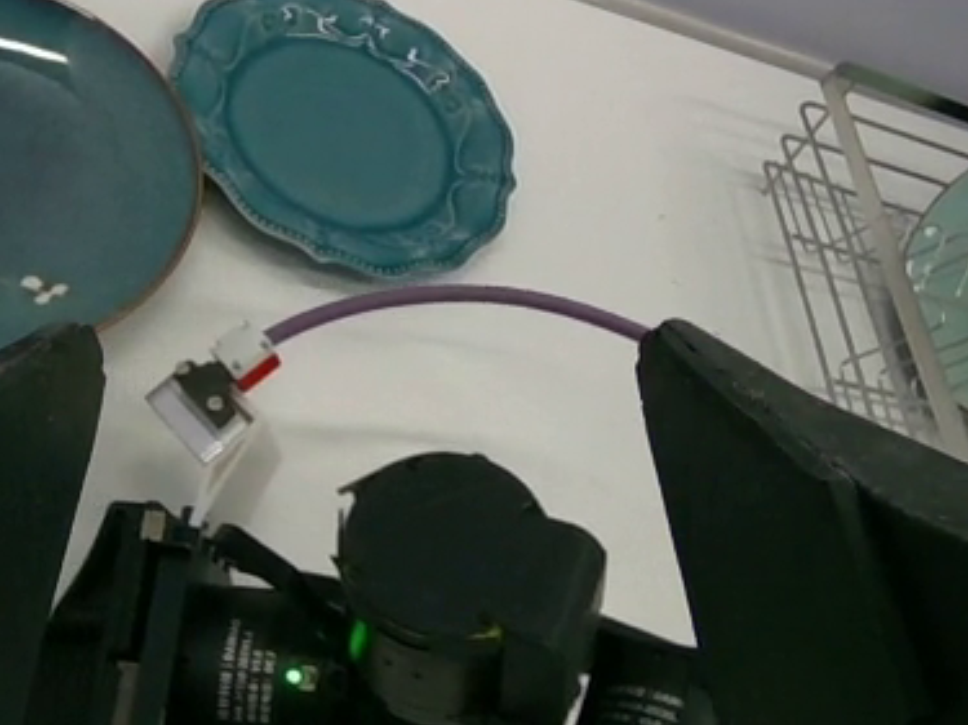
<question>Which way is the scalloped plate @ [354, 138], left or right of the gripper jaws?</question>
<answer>From what I can see, left.</answer>
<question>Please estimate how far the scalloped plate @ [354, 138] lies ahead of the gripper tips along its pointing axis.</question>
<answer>0.318 m.</answer>
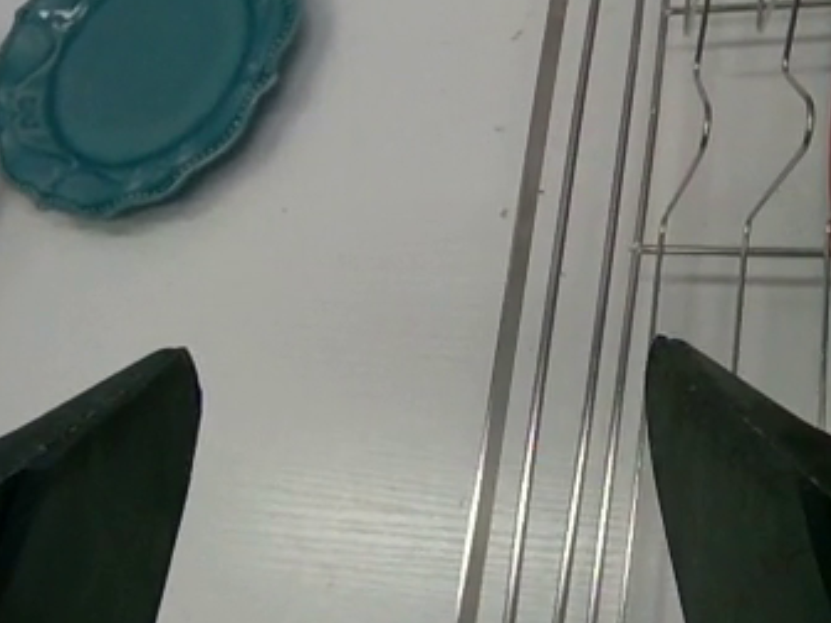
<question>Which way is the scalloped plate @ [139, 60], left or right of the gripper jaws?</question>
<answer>From what I can see, left.</answer>
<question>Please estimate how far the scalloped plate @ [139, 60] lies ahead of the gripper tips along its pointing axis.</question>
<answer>0.347 m.</answer>
